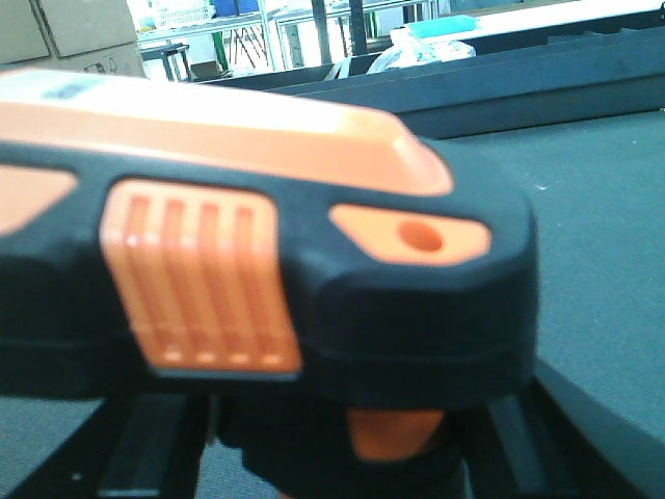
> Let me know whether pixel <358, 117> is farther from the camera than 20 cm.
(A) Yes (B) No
B
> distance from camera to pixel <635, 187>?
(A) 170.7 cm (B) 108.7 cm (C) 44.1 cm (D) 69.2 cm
C
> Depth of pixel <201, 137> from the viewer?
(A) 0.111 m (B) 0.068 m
B
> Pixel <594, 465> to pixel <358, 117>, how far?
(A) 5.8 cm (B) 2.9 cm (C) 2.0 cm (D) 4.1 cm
A
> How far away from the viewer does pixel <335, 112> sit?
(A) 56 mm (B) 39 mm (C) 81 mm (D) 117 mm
C
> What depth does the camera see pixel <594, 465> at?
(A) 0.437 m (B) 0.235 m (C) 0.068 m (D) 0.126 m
C
